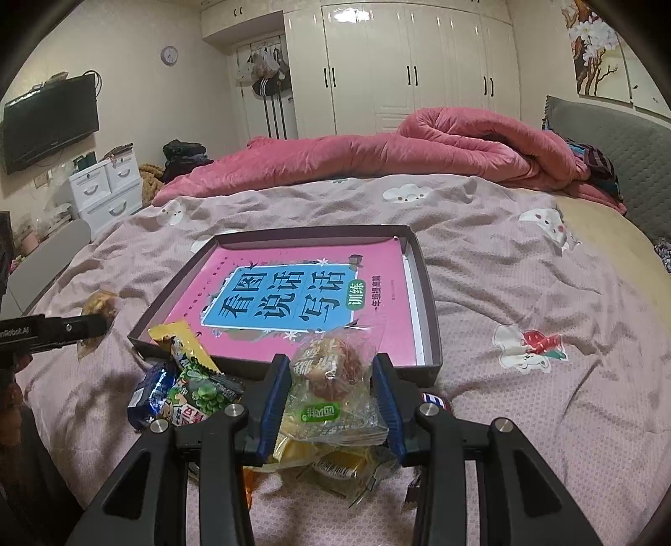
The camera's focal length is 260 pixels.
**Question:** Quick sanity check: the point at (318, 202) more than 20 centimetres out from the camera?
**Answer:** yes

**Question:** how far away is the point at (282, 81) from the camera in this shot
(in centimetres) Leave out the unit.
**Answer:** 232.1

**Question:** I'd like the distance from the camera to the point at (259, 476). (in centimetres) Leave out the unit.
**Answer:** 13.7

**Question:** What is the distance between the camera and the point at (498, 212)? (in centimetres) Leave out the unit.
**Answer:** 37.8

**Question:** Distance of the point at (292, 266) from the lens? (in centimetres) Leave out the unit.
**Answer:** 33.2

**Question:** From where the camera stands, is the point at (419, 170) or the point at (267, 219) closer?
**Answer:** point at (267, 219)

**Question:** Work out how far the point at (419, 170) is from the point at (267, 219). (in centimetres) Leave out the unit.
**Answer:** 48.8

